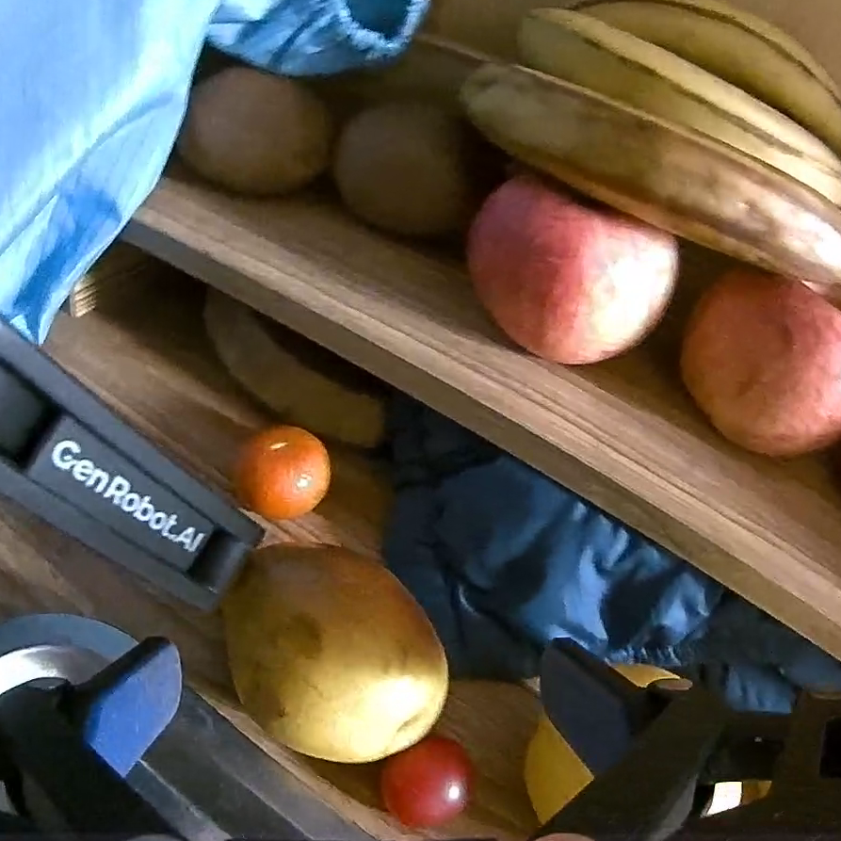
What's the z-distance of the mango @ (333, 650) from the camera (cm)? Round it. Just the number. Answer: 16
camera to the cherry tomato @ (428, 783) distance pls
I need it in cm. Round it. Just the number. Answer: 17
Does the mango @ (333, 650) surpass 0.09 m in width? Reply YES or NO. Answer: NO
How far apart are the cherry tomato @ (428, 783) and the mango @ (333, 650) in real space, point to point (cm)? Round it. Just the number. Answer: 4
